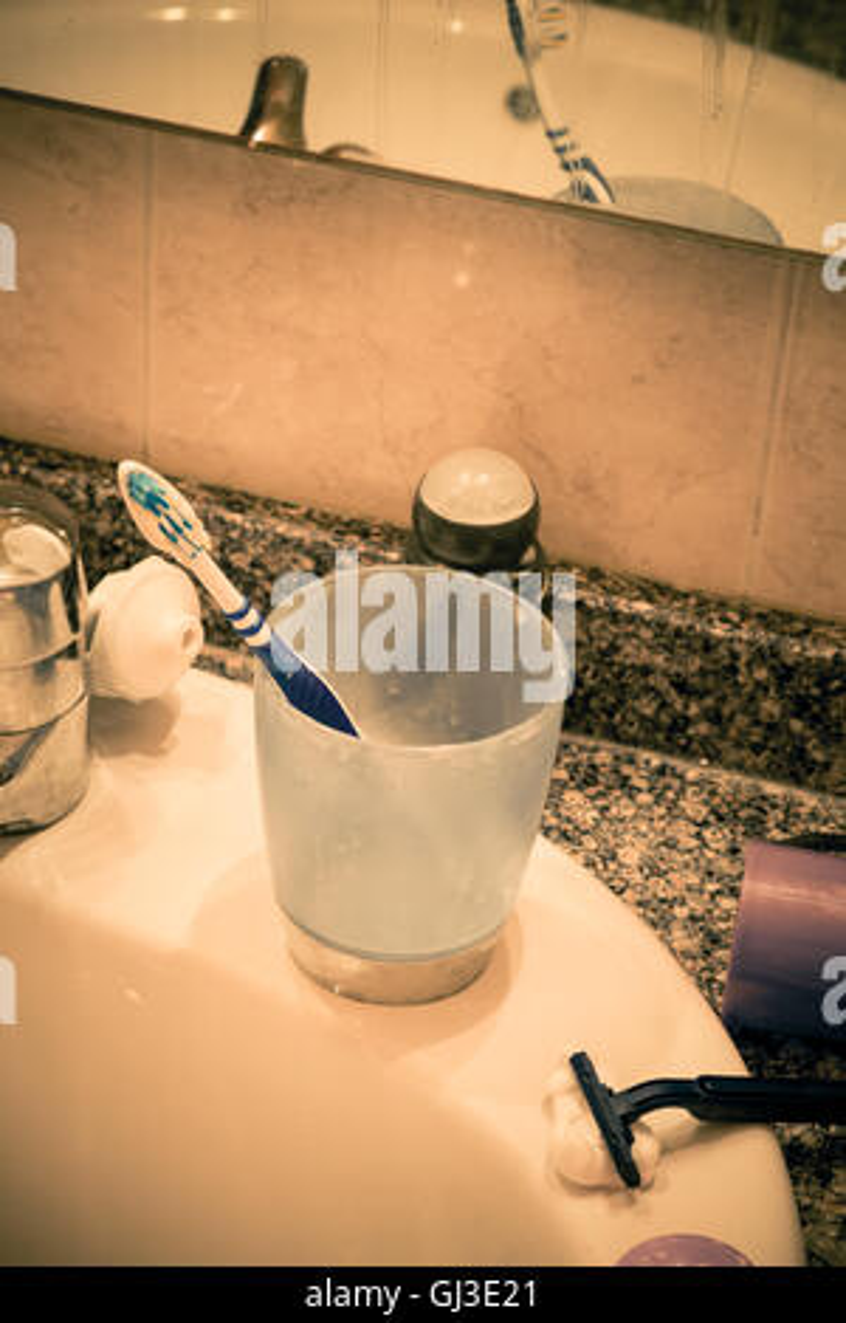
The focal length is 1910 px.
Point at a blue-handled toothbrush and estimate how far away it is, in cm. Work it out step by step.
Pixel: (238, 610)
Opposite edges: (122, 464), (348, 734)
Apparent size = sqrt((348 - 122)^2 + (734 - 464)^2) = 352 px
Real size ≈ 8.7 cm
Depth = focal length * real size / apparent size = 1910 * 8.7 / 352 = 47.2 cm
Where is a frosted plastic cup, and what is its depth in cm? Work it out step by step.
Pixel: (407, 777)
Opposite edges: (379, 997), (435, 568)
Apparent size = sqrt((435 - 379)^2 + (997 - 568)^2) = 433 px
Real size ≈ 10.8 cm
Depth = focal length * real size / apparent size = 1910 * 10.8 / 433 = 47.6 cm
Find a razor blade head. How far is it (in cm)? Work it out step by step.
Pixel: (607, 1118)
Opposite edges: (576, 1053), (635, 1189)
Apparent size = sqrt((635 - 576)^2 + (1189 - 1053)^2) = 148 px
Real size ≈ 3.6 cm
Depth = focal length * real size / apparent size = 1910 * 3.6 / 148 = 46.5 cm
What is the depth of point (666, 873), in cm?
57.6
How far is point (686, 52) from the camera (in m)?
0.51
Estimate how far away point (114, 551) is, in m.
0.66
